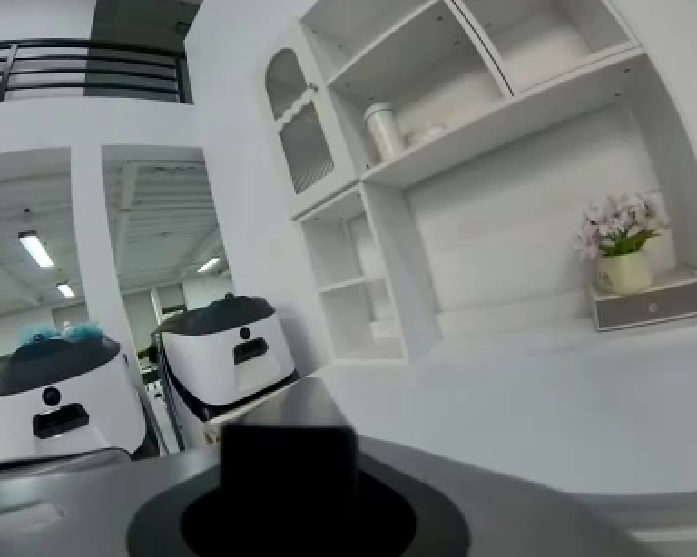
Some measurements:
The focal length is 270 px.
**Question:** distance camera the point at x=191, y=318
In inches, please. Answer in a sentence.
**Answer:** The z-distance from the camera to the point at x=191, y=318 is 39.0 inches.

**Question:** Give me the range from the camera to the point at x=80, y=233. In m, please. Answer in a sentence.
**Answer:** From the viewpoint of this photo, the point at x=80, y=233 is 1.150 meters away.

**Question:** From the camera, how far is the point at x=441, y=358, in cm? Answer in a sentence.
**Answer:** Seen from the camera, the point at x=441, y=358 lies at a depth of 67.8 centimeters.

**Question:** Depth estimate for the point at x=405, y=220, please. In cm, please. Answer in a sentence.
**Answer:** The point at x=405, y=220 is at a depth of 84.4 centimeters.

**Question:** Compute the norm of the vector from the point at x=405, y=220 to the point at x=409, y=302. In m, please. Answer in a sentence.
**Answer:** The point at x=405, y=220 and the point at x=409, y=302 are 0.260 meters apart.

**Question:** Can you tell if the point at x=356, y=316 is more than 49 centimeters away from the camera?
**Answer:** yep

